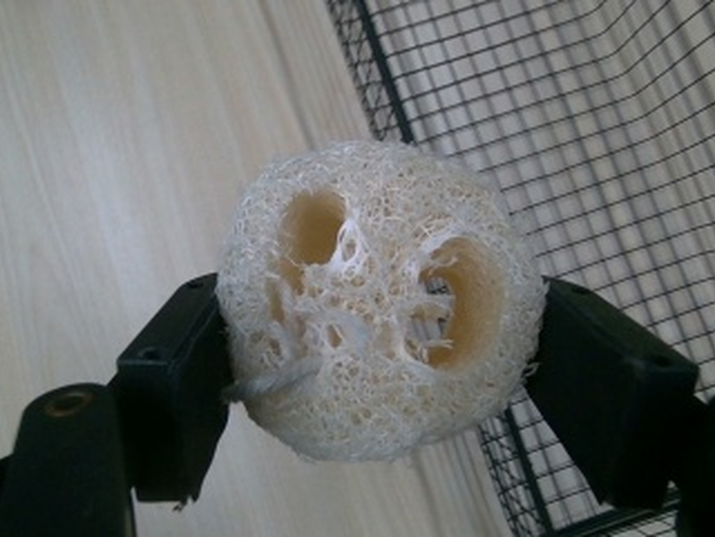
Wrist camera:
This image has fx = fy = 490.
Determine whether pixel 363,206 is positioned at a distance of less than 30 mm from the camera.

no

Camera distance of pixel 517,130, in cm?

approx. 26.7 cm

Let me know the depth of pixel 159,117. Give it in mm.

approx. 257 mm

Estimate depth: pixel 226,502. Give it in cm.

approx. 24.0 cm

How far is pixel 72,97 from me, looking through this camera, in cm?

approx. 25.6 cm

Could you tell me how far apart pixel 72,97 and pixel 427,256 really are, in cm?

approx. 26.2 cm

